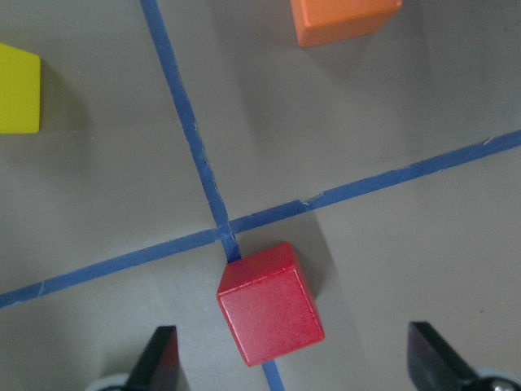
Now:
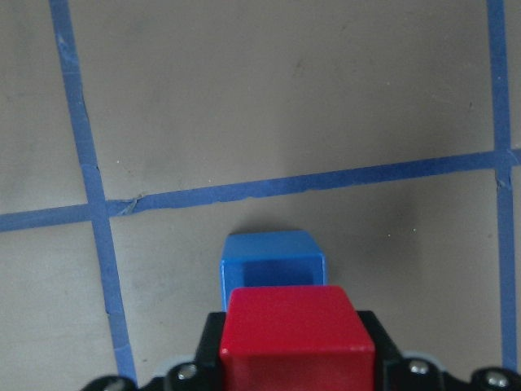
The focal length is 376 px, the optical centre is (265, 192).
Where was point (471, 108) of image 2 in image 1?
out of view
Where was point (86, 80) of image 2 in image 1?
out of view
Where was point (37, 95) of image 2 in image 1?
out of view
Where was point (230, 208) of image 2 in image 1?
out of view
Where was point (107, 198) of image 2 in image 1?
out of view
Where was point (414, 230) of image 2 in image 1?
out of view
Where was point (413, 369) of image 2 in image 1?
on the gripper
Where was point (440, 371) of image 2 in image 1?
on the gripper
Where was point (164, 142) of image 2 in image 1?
out of view
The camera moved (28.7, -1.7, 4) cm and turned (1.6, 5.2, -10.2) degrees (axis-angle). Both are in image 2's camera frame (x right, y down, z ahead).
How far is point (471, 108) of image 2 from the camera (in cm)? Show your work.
In image 1: out of view, so can't triangulate
Depth ≈ 21.7 cm
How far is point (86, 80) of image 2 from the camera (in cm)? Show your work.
In image 1: out of view, so can't triangulate
Depth ≈ 20.8 cm
